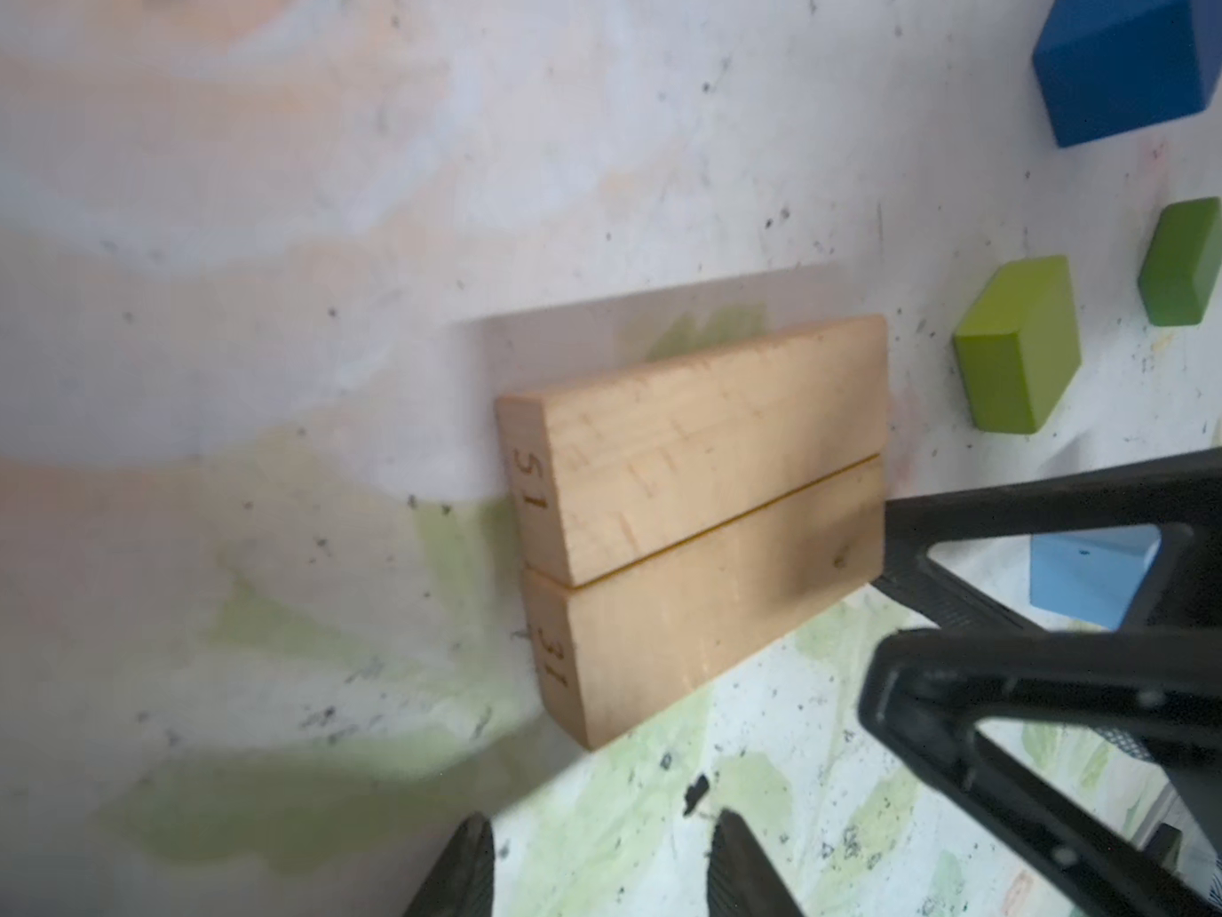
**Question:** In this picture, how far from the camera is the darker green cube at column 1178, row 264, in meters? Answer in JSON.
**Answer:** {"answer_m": 0.210}

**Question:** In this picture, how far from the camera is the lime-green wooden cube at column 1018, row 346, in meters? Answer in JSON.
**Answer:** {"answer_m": 0.143}

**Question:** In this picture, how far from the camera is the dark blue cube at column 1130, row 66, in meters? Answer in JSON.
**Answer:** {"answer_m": 0.145}

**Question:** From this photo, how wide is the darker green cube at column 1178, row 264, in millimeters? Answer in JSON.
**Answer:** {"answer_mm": 26}

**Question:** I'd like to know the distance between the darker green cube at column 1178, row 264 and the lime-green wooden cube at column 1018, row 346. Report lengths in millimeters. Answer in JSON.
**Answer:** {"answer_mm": 131}

